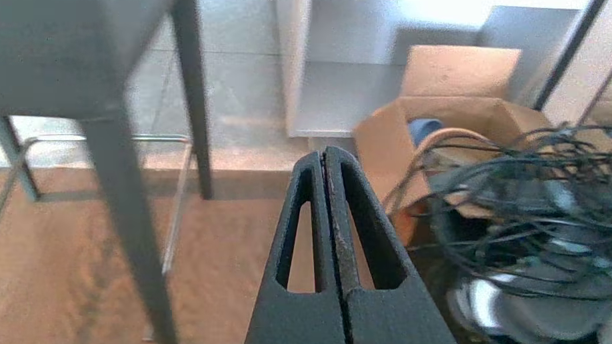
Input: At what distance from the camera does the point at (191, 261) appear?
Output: 86.8 centimeters.
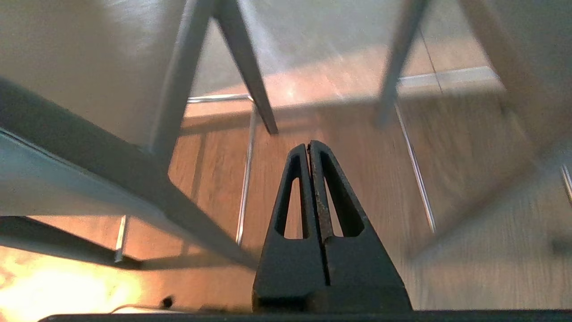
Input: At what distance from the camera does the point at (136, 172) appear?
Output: 23.8 centimeters.
